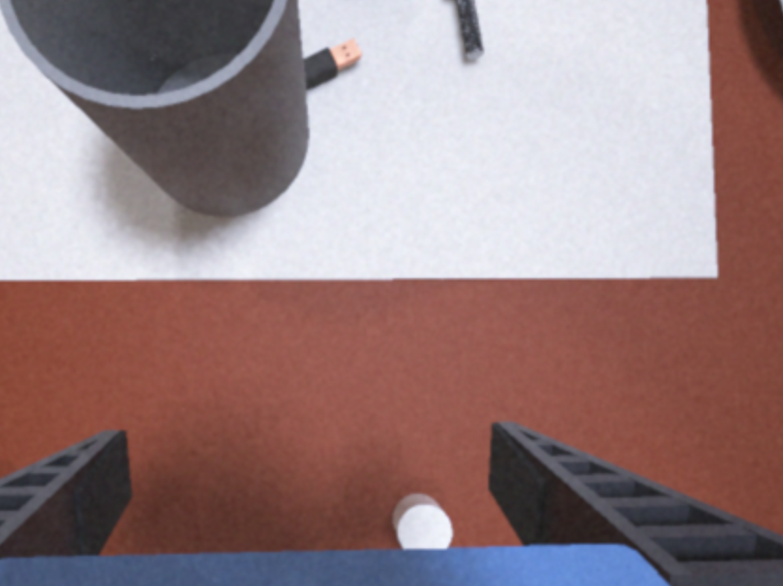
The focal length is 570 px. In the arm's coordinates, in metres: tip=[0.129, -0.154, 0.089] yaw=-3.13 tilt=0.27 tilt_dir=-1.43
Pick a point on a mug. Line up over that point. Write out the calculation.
Mug: pixel (164, 4)
Where the gripper would land: (319, 404)
Offset right in the picture ~ -0.054 m
Offset up in the picture ~ 0.152 m
Picture right, in the arm's axes = (cos(yaw), sin(yaw)) = (cos(-3.13), sin(-3.13)) = (-1.000, -0.012)
Picture up, in the arm's axes = (-sin(yaw), cos(yaw)) = (0.012, -1.000)
Move = offset right * picture right + offset up * picture up = -0.054 * (-1.000, -0.012) + 0.152 * (0.012, -1.000) = (0.056, -0.151) m
Target = tip + move = (0.129, -0.154) + (0.056, -0.151) = (0.185, -0.305) m
Distance to move = sqrt(0.056**2 + (-0.151)**2) = 0.161 m
Already lined up (within 0.02 m)? 0.161 >= 0.02, so no
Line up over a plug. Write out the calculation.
Plug: pixel (329, 62)
Where the gripper would land: (319, 404)
Offset right in the picture ~ 0.007 m
Offset up in the picture ~ 0.145 m
Picture right, in the arm's axes = (cos(yaw), sin(yaw)) = (cos(-3.13), sin(-3.13)) = (-1.000, -0.012)
Picture up, in the arm's axes = (-sin(yaw), cos(yaw)) = (0.012, -1.000)
Move = offset right * picture right + offset up * picture up = 0.007 * (-1.000, -0.012) + 0.145 * (0.012, -1.000) = (-0.005, -0.145) m
Target = tip + move = (0.129, -0.154) + (-0.005, -0.145) = (0.124, -0.299) m
Distance to move = sqrt((-0.005)**2 + (-0.145)**2) = 0.145 m
Already lined up (within 0.02 m)? 0.145 >= 0.02, so no
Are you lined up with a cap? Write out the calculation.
Cap: pixel (421, 523)
Where the gripper would land: (319, 404)
Offset right in the picture ~ 0.039 m
Offset up in the picture ~ -0.045 m
Picture right, in the arm's axes = (cos(yaw), sin(yaw)) = (cos(-3.13), sin(-3.13)) = (-1.000, -0.012)
Picture up, in the arm's axes = (-sin(yaw), cos(yaw)) = (0.012, -1.000)
Move = offset right * picture right + offset up * picture up = 0.039 * (-1.000, -0.012) + (-0.045) * (0.012, -1.000) = (-0.040, 0.045) m
Target = tip + move = (0.129, -0.154) + (-0.040, 0.045) = (0.089, -0.109) m
Distance to move = sqrt((-0.040)**2 + 0.045**2) = 0.060 m
Lined up (within 0.02 m)? 0.060 >= 0.02, so no
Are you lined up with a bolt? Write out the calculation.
Bolt: pixel (466, 6)
Where the gripper would land: (319, 404)
Offset right in the picture ~ 0.066 m
Offset up in the picture ~ 0.169 m
Picture right, in the arm's axes = (cos(yaw), sin(yaw)) = (cos(-3.13), sin(-3.13)) = (-1.000, -0.012)
Picture up, in the arm's axes = (-sin(yaw), cos(yaw)) = (0.012, -1.000)
Move = offset right * picture right + offset up * picture up = 0.066 * (-1.000, -0.012) + 0.169 * (0.012, -1.000) = (-0.064, -0.170) m
Target = tip + move = (0.129, -0.154) + (-0.064, -0.170) = (0.065, -0.324) m
Distance to move = sqrt((-0.064)**2 + (-0.170)**2) = 0.182 m
Lined up (within 0.02 m)? 0.182 >= 0.02, so no
